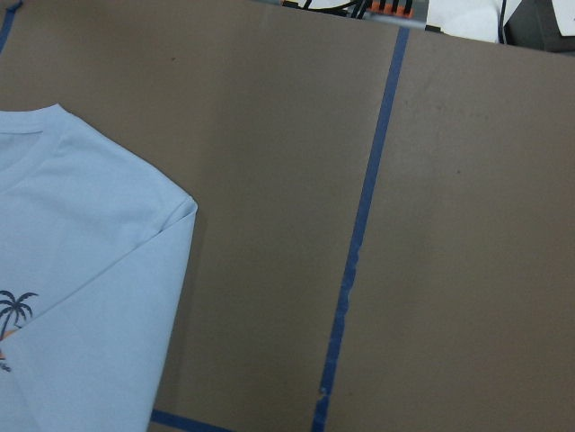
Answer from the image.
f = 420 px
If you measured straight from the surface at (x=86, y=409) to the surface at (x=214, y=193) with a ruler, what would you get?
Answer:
That's roughly 0.213 m.
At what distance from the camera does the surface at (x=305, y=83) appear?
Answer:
It's about 0.401 m away.
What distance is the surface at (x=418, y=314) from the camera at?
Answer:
Looks like 0.352 m.
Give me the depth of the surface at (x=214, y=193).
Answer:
Looks like 0.385 m.
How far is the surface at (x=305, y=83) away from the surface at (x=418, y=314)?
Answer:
They're about 0.236 m apart.
